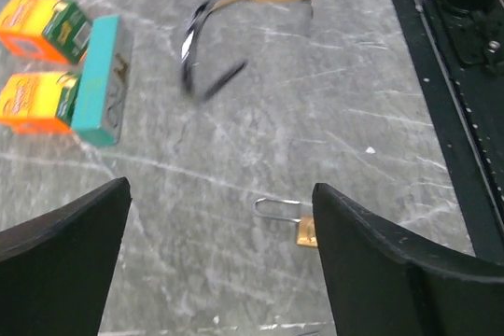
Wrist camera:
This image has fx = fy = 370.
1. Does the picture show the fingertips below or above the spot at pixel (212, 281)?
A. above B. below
A. above
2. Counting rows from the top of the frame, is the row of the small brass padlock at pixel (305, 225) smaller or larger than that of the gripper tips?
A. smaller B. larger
B. larger
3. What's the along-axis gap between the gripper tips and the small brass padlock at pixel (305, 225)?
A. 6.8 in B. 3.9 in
B. 3.9 in
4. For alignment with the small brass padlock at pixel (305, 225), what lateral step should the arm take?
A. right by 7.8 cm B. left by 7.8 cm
A. right by 7.8 cm
